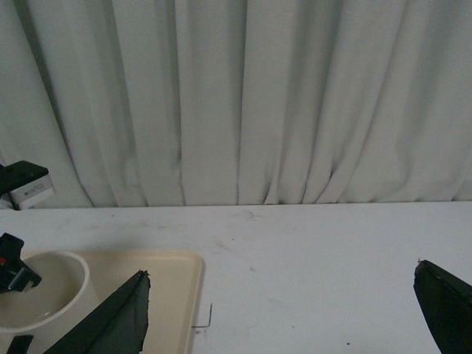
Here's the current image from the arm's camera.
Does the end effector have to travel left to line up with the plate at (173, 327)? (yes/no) Yes.
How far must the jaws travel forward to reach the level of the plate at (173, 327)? Roughly 18.8 cm ahead of the tips.
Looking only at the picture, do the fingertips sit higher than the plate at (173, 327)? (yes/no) Yes.
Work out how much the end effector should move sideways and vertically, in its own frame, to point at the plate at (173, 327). It's 9.4 cm to the left and 26.4 cm down.
